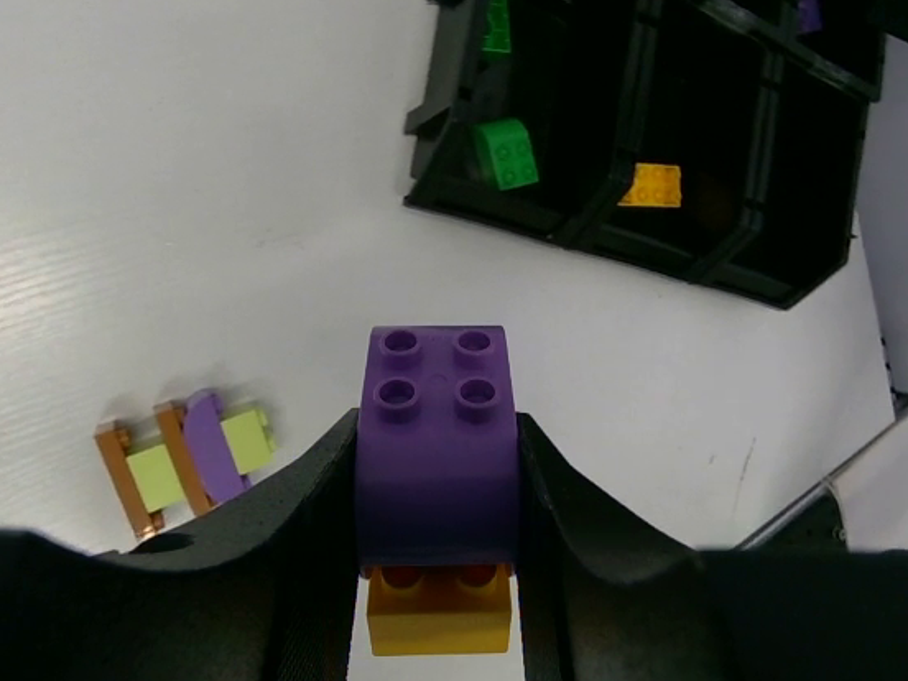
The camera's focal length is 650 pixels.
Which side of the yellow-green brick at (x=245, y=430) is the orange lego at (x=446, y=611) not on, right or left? left
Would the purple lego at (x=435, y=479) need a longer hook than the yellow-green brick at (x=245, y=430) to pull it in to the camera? no
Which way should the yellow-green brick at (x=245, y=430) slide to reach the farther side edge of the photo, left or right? right
